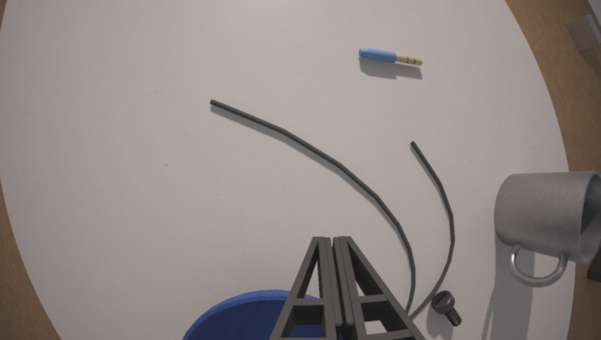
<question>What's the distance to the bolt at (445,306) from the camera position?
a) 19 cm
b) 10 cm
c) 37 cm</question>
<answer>a</answer>
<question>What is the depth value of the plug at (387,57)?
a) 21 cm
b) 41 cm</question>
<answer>a</answer>
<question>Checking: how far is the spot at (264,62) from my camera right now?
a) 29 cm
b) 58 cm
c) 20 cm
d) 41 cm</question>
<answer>c</answer>
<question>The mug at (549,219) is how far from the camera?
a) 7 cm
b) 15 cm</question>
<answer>b</answer>
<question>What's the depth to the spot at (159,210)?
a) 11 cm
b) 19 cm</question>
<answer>b</answer>
